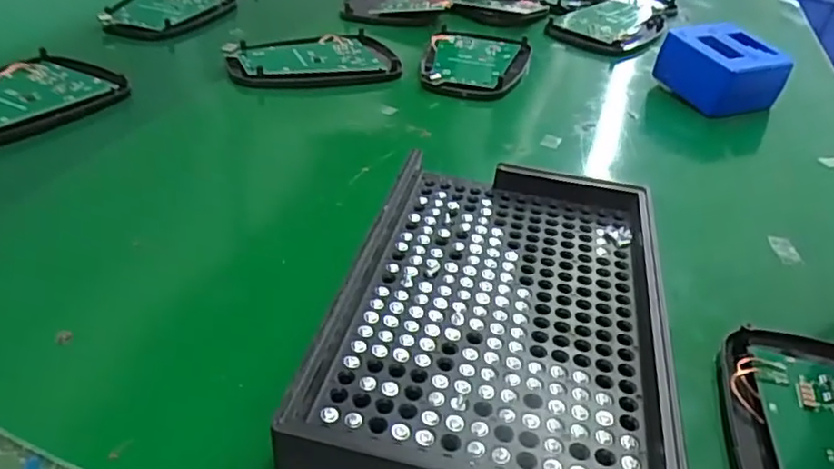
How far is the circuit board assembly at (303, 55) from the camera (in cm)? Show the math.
Opposite edges: (227, 72), (397, 56)
True size ≈ 10.0 cm
Size in pixels = √((397 - 227)² + (72 - 56)²) = 171 px
Focal length ≈ 630 px
Distance = focal length × true size / size in pixels = 630 × 10.0 / 171 = 36.8 cm
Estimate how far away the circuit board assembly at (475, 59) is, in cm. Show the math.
Opposite edges: (421, 59), (526, 71)
True size ≈ 6.4 cm
Size in pixels = √((526 - 421)² + (71 - 59)²) = 106 px
Distance = focal length × true size / size in pixels = 630 × 6.4 / 106 = 38.0 cm
